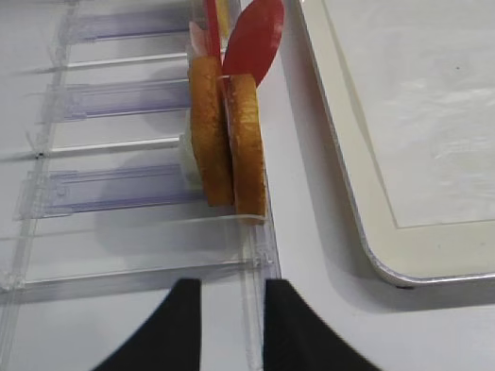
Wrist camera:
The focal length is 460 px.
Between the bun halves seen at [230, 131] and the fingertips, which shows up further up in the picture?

the bun halves seen at [230, 131]

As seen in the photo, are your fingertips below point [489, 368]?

no

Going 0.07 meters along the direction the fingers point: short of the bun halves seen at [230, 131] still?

yes

